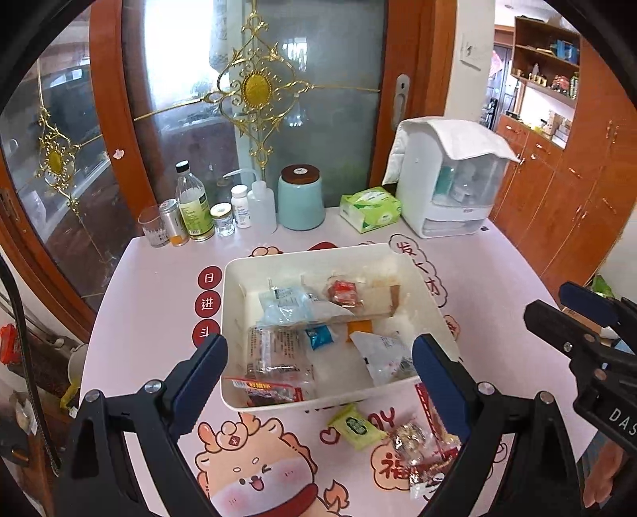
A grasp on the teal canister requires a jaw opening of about 10.1 centimeters.
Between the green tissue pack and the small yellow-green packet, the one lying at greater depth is the green tissue pack.
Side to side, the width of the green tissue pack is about 10.0 centimeters.
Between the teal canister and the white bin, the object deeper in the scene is the teal canister.
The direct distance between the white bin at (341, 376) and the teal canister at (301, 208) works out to 36.4 centimeters.
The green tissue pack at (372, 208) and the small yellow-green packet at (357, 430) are 46.2 centimeters apart.
